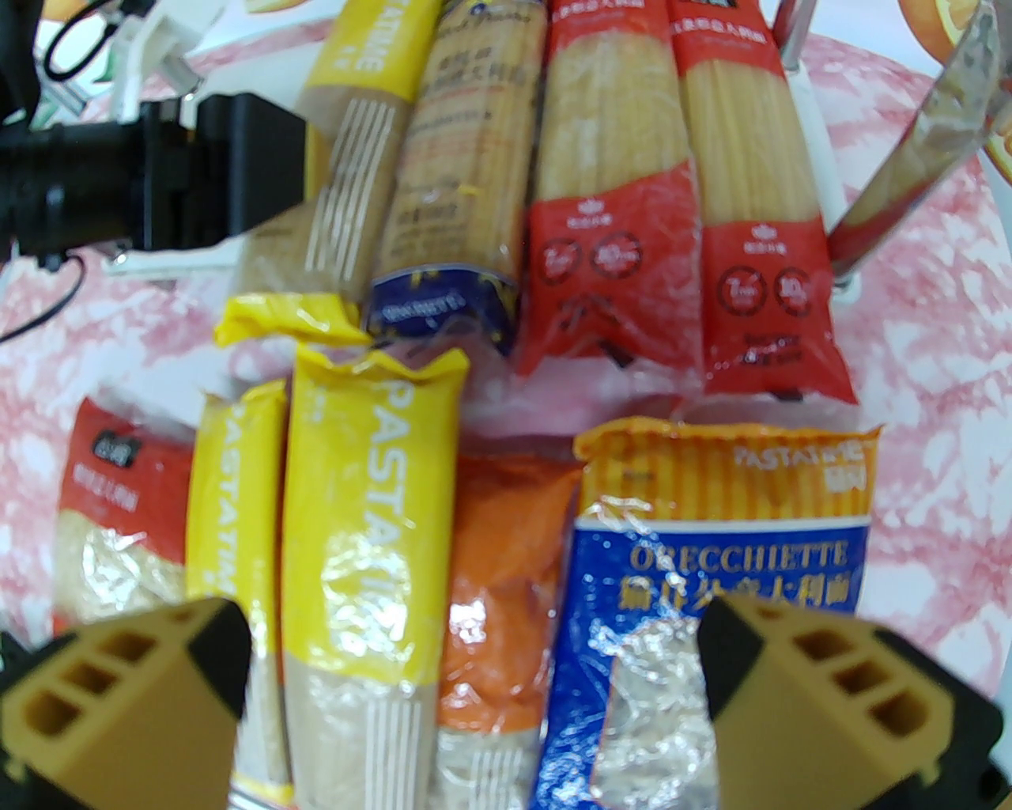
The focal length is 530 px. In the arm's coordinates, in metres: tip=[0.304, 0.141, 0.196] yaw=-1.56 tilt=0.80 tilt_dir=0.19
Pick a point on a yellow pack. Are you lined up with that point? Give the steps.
Yellow pack: at (370, 482)
Spot straight below the gripper: (540, 584)
Offset right in the picture ~ -0.069 m
Offset up in the picture ~ 0.046 m
Picture right, in the arm's axes = (cos(yaw), sin(yaw)) = (cos(-1.56), sin(-1.56)) = (0.011, -1.000)
Picture up, in the arm's axes = (-sin(yaw), cos(yaw)) = (1.000, 0.011)
Move = offset right * picture right + offset up * picture up = -0.069 * (0.011, -1.000) + 0.046 * (1.000, 0.011) = (0.045, 0.070) m
Target = tip + move = (0.304, 0.141) + (0.045, 0.070) = (0.349, 0.211) m
Length of the move = sqrt(0.045**2 + 0.070**2) = 0.083 m
Lined up (within 0.02 m)? 0.083 >= 0.02, so no
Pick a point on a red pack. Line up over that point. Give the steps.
Red pack: at (613, 279)
Spot straight below the gripper: (540, 584)
Offset right in the picture ~ 0.036 m
Offset up in the picture ~ 0.115 m
Picture right, in the arm's axes = (cos(yaw), sin(yaw)) = (cos(-1.56), sin(-1.56)) = (0.011, -1.000)
Picture up, in the arm's axes = (-sin(yaw), cos(yaw)) = (1.000, 0.011)
Move = offset right * picture right + offset up * picture up = 0.036 * (0.011, -1.000) + 0.115 * (1.000, 0.011) = (0.115, -0.035) m
Target = tip + move = (0.304, 0.141) + (0.115, -0.035) = (0.419, 0.106) m
Length of the move = sqrt(0.115**2 + (-0.035)**2) = 0.120 m
Lined up already (within 0.02 m)? 0.120 >= 0.02, so no
